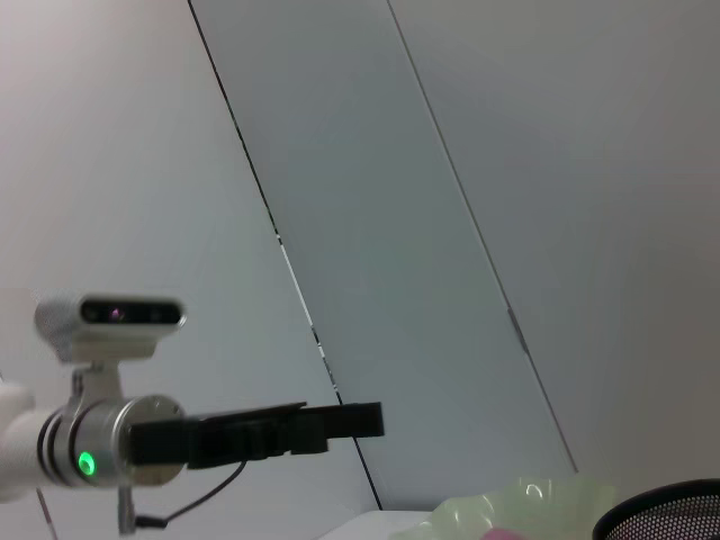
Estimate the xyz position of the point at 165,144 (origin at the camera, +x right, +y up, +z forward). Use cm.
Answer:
(-28.4, 17.9, 96.4)

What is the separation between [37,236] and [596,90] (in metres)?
0.678

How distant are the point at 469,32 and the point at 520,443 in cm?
41.3

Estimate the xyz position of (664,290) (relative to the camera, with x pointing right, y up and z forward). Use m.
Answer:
(0.231, -0.015, 0.535)

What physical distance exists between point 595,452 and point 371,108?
424 mm

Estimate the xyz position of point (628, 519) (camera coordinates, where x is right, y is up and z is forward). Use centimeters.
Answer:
(14.0, -13.4, 37.1)

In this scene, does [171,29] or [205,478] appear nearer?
[205,478]

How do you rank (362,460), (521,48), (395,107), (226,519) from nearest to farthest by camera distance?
1. (521,48)
2. (395,107)
3. (226,519)
4. (362,460)

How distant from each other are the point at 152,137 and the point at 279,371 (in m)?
0.373

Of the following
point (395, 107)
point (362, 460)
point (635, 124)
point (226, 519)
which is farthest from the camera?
point (362, 460)

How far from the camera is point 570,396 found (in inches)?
25.23

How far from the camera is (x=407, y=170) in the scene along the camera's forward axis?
73.9 centimetres

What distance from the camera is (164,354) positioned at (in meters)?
0.895

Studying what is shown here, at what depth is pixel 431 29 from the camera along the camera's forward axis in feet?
2.157

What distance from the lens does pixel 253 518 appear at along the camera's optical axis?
90.1 cm

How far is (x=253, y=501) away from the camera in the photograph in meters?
0.906

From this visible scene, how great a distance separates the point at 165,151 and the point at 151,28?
0.189m

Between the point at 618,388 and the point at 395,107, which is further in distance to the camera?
the point at 395,107

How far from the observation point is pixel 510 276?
2.166 feet

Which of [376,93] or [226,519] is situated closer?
[376,93]

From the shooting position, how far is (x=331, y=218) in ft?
2.914

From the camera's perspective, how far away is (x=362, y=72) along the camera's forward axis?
756mm

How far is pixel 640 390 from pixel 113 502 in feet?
2.032
